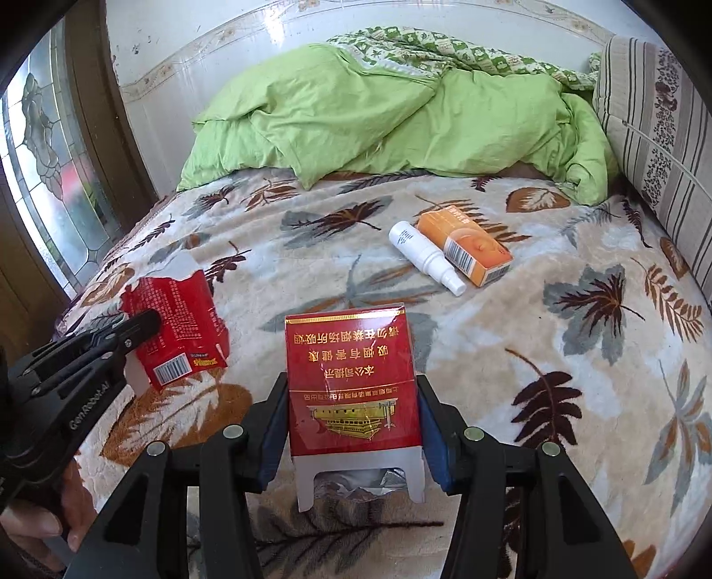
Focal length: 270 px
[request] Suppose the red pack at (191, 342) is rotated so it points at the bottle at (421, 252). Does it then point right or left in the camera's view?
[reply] right
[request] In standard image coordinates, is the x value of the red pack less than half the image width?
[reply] yes
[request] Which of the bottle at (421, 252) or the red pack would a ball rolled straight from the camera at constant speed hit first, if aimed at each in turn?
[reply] the red pack
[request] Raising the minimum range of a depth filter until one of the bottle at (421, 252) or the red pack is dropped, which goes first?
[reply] the red pack
